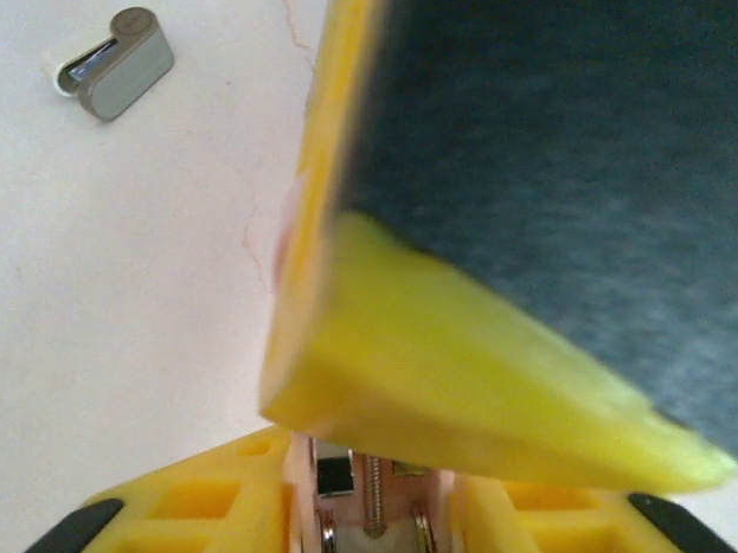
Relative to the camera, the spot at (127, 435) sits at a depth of 20cm.
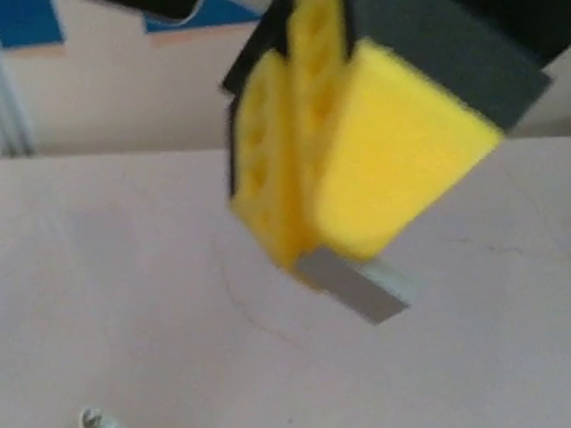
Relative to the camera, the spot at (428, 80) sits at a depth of 13cm.
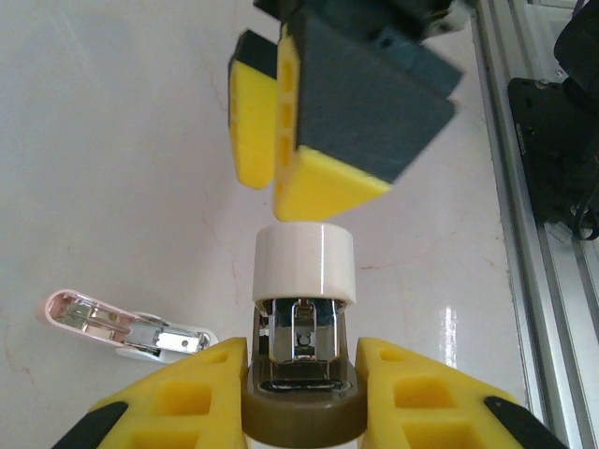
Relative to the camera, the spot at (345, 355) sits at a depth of 8cm.
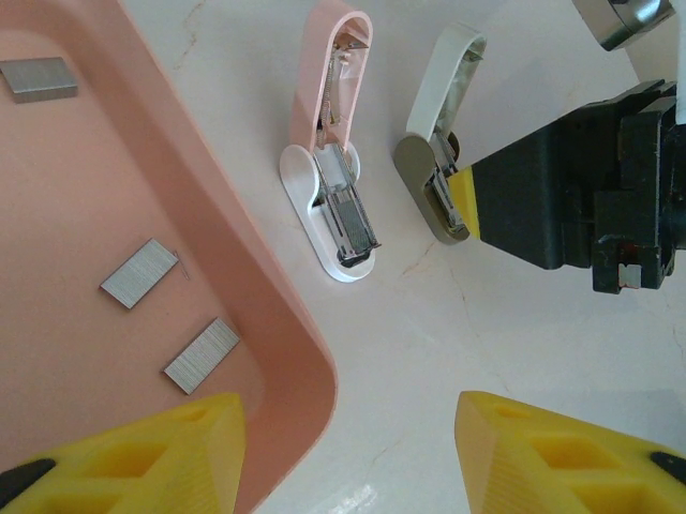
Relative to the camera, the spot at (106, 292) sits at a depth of 14cm.
